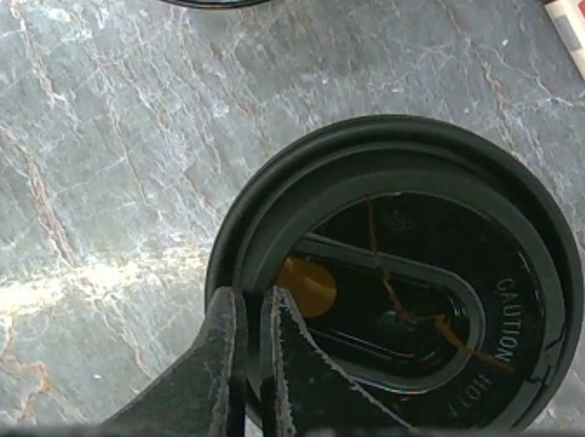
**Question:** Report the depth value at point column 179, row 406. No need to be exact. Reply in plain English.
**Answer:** It's 84 millimeters away.

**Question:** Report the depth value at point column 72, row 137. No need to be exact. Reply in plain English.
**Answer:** It's 269 millimeters away.

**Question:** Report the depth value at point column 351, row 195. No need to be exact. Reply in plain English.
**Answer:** It's 144 millimeters away.

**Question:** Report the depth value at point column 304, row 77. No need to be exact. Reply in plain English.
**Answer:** It's 265 millimeters away.

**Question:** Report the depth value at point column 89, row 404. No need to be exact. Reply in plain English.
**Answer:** It's 291 millimeters away.

